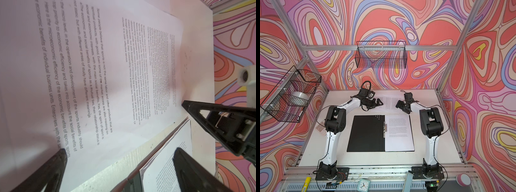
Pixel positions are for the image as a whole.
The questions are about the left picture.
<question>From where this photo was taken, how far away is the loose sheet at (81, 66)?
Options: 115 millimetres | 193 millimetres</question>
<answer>115 millimetres</answer>
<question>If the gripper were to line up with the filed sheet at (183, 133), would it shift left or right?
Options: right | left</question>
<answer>right</answer>
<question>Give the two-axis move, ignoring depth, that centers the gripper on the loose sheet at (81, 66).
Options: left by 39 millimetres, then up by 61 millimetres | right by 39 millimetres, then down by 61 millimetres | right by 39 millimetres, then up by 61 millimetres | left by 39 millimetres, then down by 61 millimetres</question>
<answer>left by 39 millimetres, then up by 61 millimetres</answer>
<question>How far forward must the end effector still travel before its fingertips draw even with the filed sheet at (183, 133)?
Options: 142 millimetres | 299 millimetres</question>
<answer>142 millimetres</answer>
